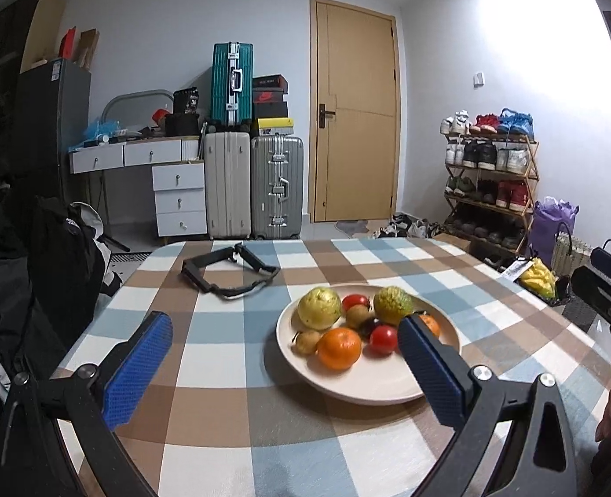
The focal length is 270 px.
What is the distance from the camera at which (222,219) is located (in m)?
1.95

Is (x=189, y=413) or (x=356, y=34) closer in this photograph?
(x=189, y=413)

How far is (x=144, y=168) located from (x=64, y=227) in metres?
1.71

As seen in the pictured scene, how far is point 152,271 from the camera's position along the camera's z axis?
1.537 ft

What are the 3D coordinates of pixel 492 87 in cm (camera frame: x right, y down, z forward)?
(163.8, -132.6, 158.1)

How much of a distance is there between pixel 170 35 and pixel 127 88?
653 mm

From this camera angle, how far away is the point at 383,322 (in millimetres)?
342

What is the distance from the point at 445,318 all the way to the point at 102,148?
203.5 cm

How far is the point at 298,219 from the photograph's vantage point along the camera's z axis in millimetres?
2200

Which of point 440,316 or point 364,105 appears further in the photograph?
point 364,105

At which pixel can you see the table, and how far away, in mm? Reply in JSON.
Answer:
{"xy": [211, 370], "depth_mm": 260}

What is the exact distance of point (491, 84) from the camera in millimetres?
1583

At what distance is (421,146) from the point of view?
2.68 metres

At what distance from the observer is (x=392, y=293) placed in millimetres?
343

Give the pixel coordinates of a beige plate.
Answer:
(380, 393)

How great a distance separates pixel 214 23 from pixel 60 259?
2.58 m

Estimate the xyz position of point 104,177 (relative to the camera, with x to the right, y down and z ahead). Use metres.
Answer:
(-1.692, -0.589, 1.766)

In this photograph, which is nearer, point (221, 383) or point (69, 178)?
point (221, 383)

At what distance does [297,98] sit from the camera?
2376mm
